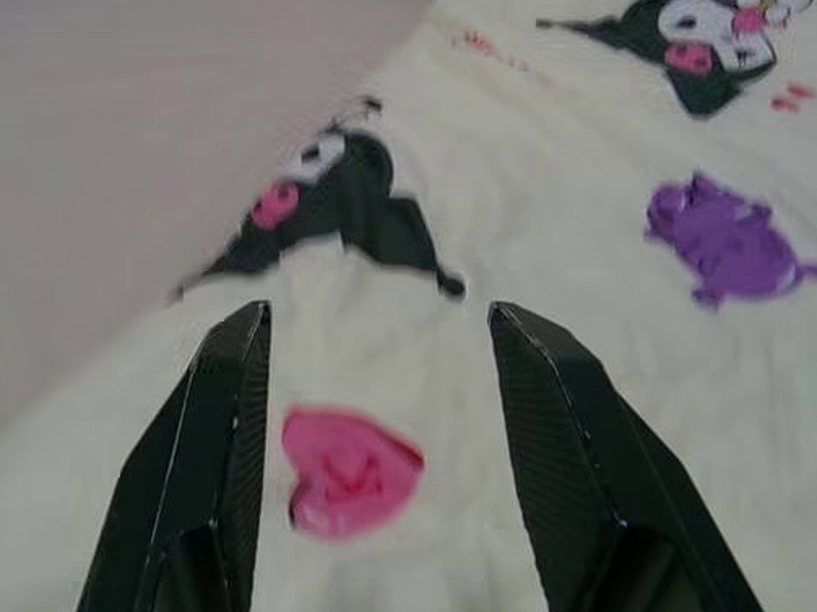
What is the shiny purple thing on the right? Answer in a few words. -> A small animal-shaped toy
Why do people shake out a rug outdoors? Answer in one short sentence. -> Shaking it outdoors gets rid of dust and crumbs without dirtying the house.
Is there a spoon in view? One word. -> No
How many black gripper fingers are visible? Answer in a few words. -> Two gripper fingers
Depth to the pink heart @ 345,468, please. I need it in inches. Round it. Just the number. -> 12
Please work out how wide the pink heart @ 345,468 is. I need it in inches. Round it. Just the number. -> 2
